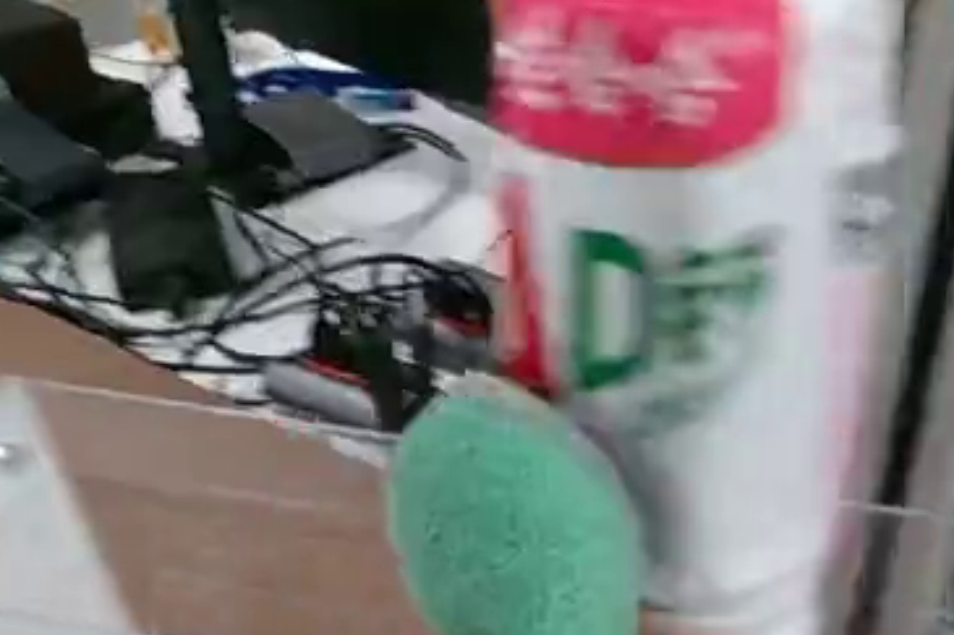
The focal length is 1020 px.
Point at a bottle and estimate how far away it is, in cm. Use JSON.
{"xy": [696, 53], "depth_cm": 12.3}
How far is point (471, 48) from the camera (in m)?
0.769
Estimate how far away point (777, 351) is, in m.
0.150
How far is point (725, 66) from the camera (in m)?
0.124
